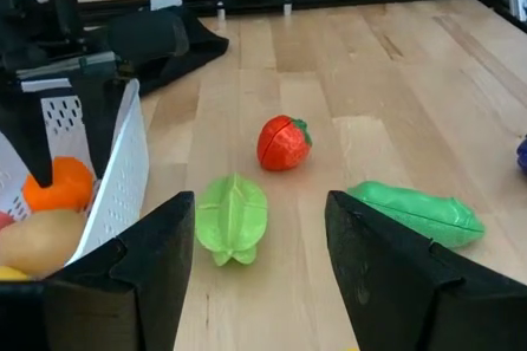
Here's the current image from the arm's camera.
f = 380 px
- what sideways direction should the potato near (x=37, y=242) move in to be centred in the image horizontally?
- right
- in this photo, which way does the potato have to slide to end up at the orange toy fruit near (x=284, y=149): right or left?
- right
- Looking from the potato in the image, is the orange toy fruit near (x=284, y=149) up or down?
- up
